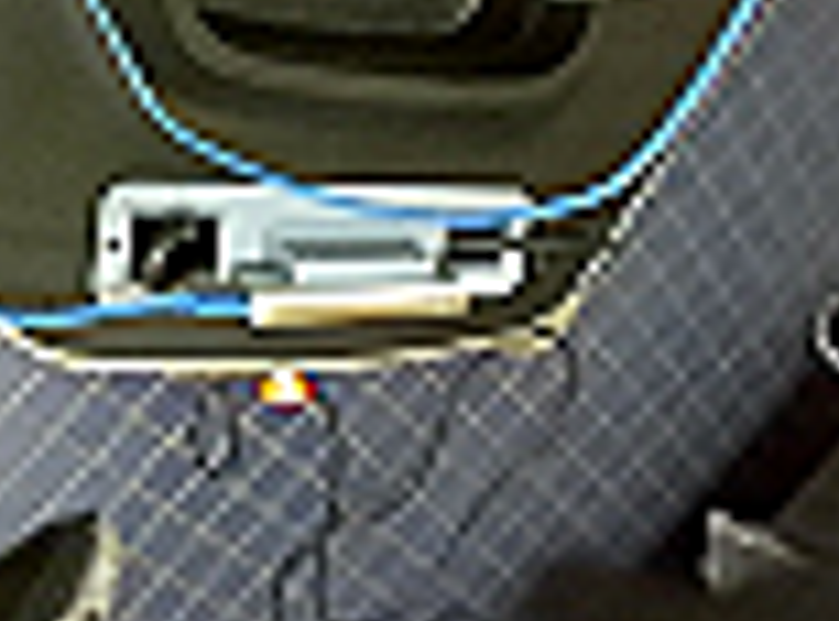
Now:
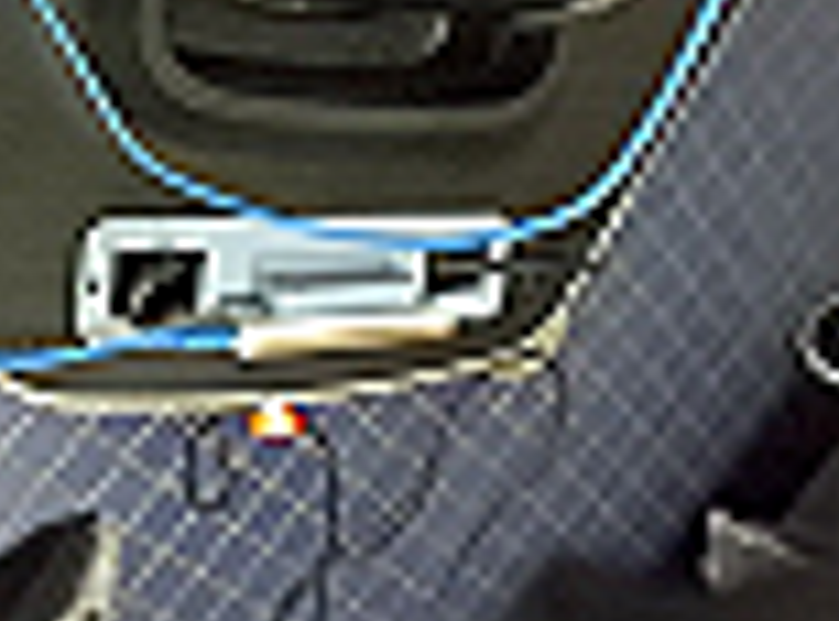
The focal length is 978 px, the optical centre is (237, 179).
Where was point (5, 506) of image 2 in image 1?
[16, 456]
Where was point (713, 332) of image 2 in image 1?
[727, 318]
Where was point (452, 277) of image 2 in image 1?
[472, 254]
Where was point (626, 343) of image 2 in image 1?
[638, 325]
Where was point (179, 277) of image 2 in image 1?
[197, 242]
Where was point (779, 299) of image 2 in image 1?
[796, 288]
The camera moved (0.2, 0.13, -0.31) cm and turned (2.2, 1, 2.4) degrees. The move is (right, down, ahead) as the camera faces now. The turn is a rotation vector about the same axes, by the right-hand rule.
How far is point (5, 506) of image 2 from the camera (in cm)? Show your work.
In image 1: (16, 456)
Lens distortion: small
Corrected for the turn = (16, 456) rotated by (-2.2, -1, -2.4) degrees = (8, 508)
Parallax in x = 8 − 5 = 3 px, too small to triangulate
Depth by eye ≈ 79.7 cm
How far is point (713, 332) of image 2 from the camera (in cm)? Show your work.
In image 1: (727, 318)
Lens distortion: small
Corrected for the turn = (727, 318) rotated by (-2.2, -1, -2.4) degrees = (715, 335)
Parallax in y = 335 − 332 = 3 px, too small to triangulate
Depth by eye ≈ 117.6 cm
